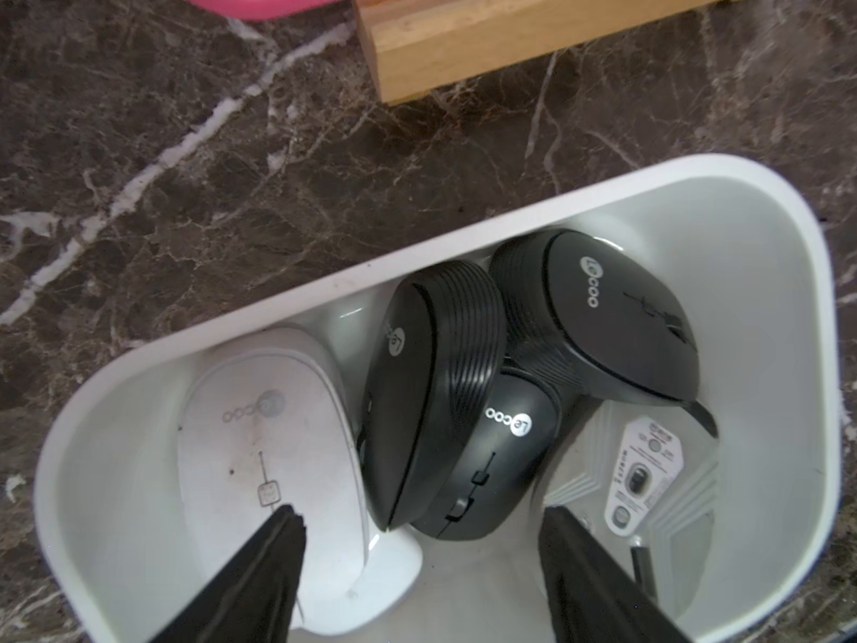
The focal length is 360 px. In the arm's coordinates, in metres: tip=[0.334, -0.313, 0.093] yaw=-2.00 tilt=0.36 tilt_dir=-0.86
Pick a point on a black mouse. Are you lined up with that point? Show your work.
Black mouse: pixel (489, 480)
Where the gripper would land: (412, 477)
Offset right in the image ≈ 0.036 m
Offset up in the image ≈ -0.020 m
Image right, in the arm's axes = (cos(yaw), sin(yaw)) = (cos(-2.00), sin(-2.00)) = (-0.416, -0.909)
Image up, in the arm's axes = (-sin(yaw), cos(yaw)) = (0.909, -0.416)
Move = offset right · image right + offset up · image up = 0.036 · (-0.416, -0.909) + (-0.020) · (0.909, -0.416) = (-0.033, -0.024) m
Goal = tip + move = (0.334, -0.313) + (-0.033, -0.024) = (0.301, -0.337) m
Distance to move = √((-0.033)² + (-0.024)²) = 0.041 m
Lined up (within 0.02 m)? 0.041 ≥ 0.02, so no
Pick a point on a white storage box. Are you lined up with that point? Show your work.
White storage box: pixel (710, 219)
Where the gripper would land: (412, 477)
Offset right in the image ≈ 0.101 m
Offset up in the image ≈ 0.077 m
Image right, in the arm's axes = (cos(yaw), sin(yaw)) = (cos(-2.00), sin(-2.00)) = (-0.416, -0.909)
Image up, in the arm's axes = (-sin(yaw), cos(yaw)) = (0.909, -0.416)
Move = offset right · image right + offset up · image up = 0.101 · (-0.416, -0.909) + 0.077 · (0.909, -0.416) = (0.028, -0.124) m
Goal = tip + move = (0.334, -0.313) + (0.028, -0.124) = (0.362, -0.437) m
Distance to move = √(0.028² + (-0.124)²) = 0.127 m
Lined up (within 0.02 m)? 0.127 ≥ 0.02, so no
